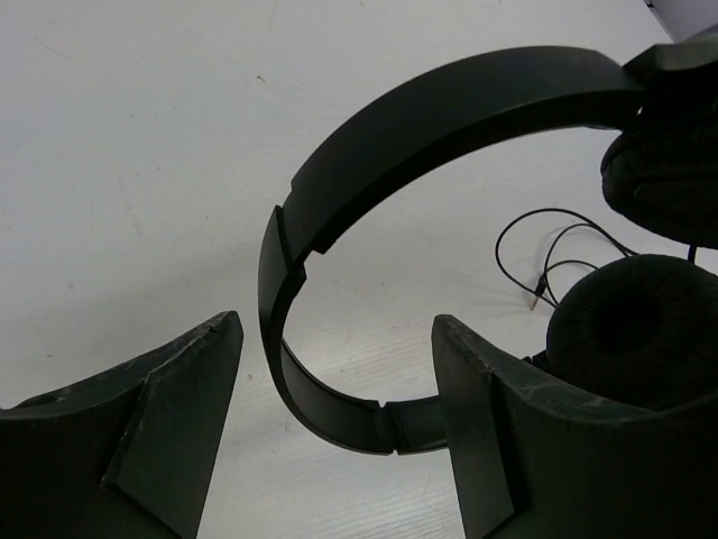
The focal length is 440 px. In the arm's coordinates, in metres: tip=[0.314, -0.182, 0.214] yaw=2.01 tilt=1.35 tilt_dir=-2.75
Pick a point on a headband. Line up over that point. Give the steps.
Headband: pixel (337, 416)
Going straight down, the gripper lands at: (334, 323)
Error right in the image ≈ 0.010 m
Error up in the image ≈ -0.023 m
Image right, in the arm's axes = (cos(yaw), sin(yaw)) = (cos(2.01), sin(2.01)) = (-0.425, 0.905)
Image up, in the arm's axes = (-sin(yaw), cos(yaw)) = (-0.905, -0.425)
Move = error right · image right + error up · image up = 0.010 · (-0.425, 0.905) + (-0.023) · (-0.905, -0.425) = (0.017, 0.019) m
Target = tip + move = (0.314, -0.182) + (0.017, 0.019) = (0.331, -0.163) m
Length of the move = √(0.017² + 0.019²) = 0.025 m
Lined up to begin with (within 0.02 m)? 0.025 ≥ 0.02, so no
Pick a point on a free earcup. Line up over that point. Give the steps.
Free earcup: pixel (634, 331)
Going straight down, the gripper lands at: (334, 323)
Error right in the image ≈ 0.120 m
Error up in the image ≈ 0.006 m
Image right, in the arm's axes = (cos(yaw), sin(yaw)) = (cos(2.01), sin(2.01)) = (-0.425, 0.905)
Image up, in the arm's axes = (-sin(yaw), cos(yaw)) = (-0.905, -0.425)
Move = error right · image right + error up · image up = 0.120 · (-0.425, 0.905) + 0.006 · (-0.905, -0.425) = (-0.056, 0.106) m
Target = tip + move = (0.314, -0.182) + (-0.056, 0.106) = (0.258, -0.076) m
Length of the move = √((-0.056)² + 0.106²) = 0.120 m
Lined up to begin with (within 0.02 m)? 0.120 ≥ 0.02, so no
